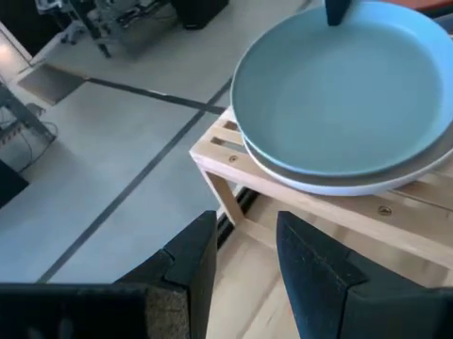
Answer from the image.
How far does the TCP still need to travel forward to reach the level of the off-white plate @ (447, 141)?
about 11.2 cm
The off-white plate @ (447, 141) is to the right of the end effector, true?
yes
